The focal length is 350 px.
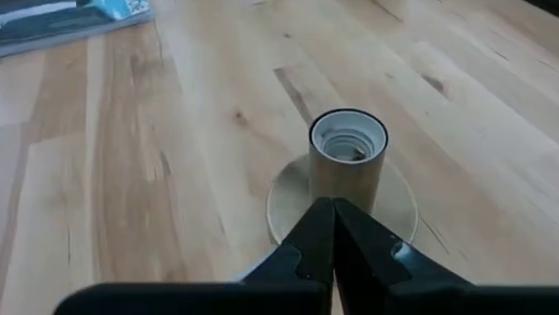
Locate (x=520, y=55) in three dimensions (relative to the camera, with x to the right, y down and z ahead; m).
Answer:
(0.254, -0.107, 0.342)

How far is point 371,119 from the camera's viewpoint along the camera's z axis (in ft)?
0.585

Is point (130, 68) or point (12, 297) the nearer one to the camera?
point (12, 297)

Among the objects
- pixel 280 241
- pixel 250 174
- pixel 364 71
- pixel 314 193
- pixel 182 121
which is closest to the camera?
pixel 314 193

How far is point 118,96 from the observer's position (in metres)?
0.333

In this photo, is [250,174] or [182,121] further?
[182,121]

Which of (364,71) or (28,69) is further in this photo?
(28,69)

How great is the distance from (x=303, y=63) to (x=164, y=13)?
0.214 metres

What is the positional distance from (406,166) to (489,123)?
0.092 meters

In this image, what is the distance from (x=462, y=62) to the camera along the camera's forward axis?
33.9 centimetres

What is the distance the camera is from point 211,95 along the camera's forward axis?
1.065ft

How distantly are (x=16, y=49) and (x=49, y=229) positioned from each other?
0.268 meters

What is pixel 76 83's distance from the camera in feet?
1.152

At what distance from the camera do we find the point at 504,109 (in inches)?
11.33

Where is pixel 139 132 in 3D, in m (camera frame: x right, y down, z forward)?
(-0.118, -0.021, 0.298)

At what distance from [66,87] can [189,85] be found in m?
0.122

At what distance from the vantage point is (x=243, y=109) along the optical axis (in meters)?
0.309

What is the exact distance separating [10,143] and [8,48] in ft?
0.531

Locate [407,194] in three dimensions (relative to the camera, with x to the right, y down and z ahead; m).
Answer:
(0.090, 0.026, 0.237)

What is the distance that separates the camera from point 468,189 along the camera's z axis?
0.775 ft

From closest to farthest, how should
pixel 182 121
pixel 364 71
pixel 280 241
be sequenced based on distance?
pixel 280 241, pixel 182 121, pixel 364 71

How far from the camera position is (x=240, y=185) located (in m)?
0.252

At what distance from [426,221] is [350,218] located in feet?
0.520
